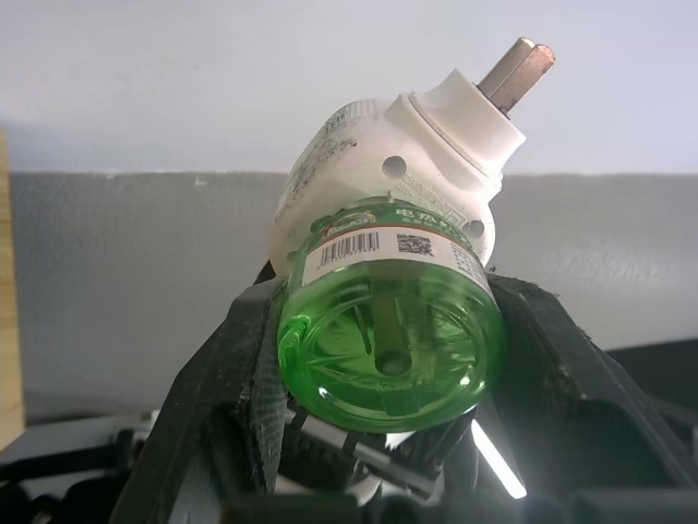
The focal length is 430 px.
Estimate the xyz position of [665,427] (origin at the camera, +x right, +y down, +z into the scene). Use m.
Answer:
(0.045, 0.024, 0.060)

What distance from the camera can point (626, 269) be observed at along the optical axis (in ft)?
2.72

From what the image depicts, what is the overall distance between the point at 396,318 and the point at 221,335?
1.22 inches

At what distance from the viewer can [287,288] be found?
0.09 metres

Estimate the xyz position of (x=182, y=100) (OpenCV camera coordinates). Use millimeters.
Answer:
(-143, -135, 370)

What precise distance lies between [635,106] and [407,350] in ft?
2.13

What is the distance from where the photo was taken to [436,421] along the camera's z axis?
0.09 meters

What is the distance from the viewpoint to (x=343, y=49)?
15.61 inches

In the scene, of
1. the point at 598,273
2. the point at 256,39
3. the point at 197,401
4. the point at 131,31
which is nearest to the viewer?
the point at 197,401

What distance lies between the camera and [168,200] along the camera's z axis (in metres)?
0.61

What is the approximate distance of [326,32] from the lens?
379 millimetres

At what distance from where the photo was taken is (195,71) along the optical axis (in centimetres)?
31.9

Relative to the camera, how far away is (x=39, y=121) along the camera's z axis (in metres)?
0.40

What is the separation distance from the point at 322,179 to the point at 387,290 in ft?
0.12

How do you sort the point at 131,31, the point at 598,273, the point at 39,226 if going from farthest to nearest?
the point at 598,273 > the point at 39,226 > the point at 131,31

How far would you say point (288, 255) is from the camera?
0.357 feet

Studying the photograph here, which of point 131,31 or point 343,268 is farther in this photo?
point 131,31

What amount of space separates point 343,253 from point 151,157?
53.7 centimetres

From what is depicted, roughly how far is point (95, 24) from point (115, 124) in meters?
0.18

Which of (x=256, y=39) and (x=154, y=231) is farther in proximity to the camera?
(x=154, y=231)

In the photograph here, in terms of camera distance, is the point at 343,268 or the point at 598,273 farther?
the point at 598,273

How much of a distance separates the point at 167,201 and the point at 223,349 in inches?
23.51

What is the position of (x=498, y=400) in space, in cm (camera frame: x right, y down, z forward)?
(3.0, 2.9, 8.6)
